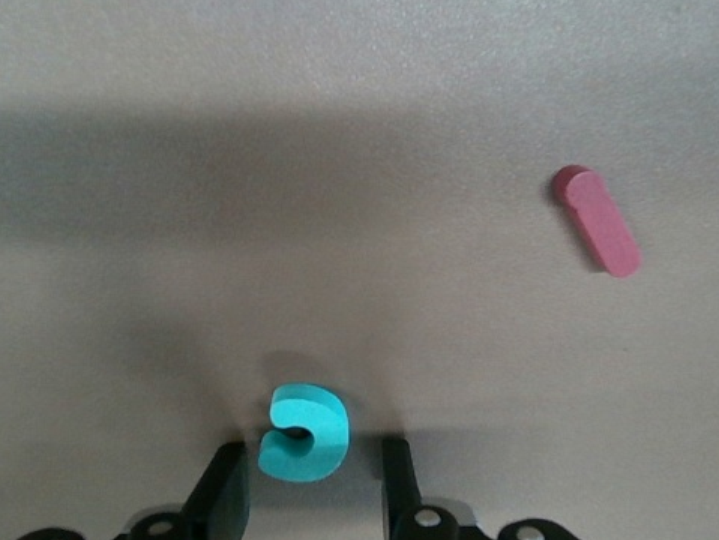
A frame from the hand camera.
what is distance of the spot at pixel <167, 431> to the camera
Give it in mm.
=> I'd estimate 151mm.
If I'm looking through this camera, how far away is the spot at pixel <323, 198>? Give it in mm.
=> 132mm, roughly.
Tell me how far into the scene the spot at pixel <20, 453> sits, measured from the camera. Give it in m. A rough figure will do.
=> Depth: 0.15m.
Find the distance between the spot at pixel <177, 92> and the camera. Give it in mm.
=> I'd estimate 122mm.
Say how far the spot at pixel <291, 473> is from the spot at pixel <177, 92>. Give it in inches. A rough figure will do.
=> Estimated: 4in.
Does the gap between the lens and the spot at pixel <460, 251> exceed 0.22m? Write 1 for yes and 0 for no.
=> 0
